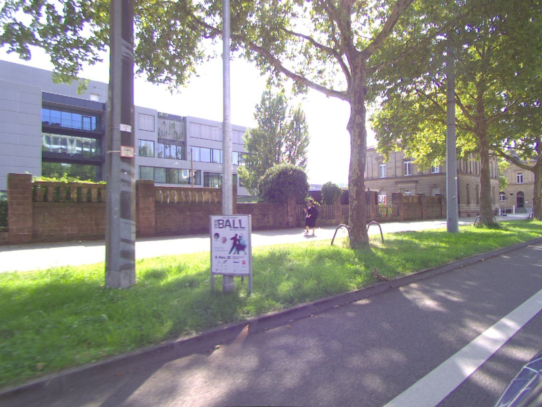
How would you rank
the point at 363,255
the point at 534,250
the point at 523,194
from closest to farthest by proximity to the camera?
1. the point at 363,255
2. the point at 534,250
3. the point at 523,194

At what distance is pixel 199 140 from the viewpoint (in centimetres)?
5567

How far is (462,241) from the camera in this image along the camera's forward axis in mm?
11730

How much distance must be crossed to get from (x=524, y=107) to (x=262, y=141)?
23350 millimetres

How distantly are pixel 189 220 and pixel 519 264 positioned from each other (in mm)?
13019

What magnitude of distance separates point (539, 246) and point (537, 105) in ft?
52.6

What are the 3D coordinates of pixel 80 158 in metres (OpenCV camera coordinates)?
(-25.98, -5.88, 45.23)

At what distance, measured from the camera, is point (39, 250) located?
10.3m

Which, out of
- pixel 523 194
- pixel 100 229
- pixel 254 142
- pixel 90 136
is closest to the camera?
pixel 100 229

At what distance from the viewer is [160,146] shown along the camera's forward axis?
51.3 meters

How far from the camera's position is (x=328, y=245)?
32.6 feet

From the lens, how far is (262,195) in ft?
69.6

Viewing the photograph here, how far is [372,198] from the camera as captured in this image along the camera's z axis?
2752cm

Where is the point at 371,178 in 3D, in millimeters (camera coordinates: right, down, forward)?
(14516, -3536, 49031)

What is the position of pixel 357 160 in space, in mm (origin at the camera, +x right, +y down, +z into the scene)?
(2879, -1352, 11184)

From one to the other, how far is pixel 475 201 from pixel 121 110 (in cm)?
4735

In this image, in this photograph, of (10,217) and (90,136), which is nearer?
(10,217)

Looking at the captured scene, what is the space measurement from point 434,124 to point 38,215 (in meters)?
25.1

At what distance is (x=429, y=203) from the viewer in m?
34.7

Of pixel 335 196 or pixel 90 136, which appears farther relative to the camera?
pixel 90 136

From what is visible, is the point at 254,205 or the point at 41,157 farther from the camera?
the point at 41,157

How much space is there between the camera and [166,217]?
15.9 m

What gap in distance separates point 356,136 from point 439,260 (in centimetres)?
488
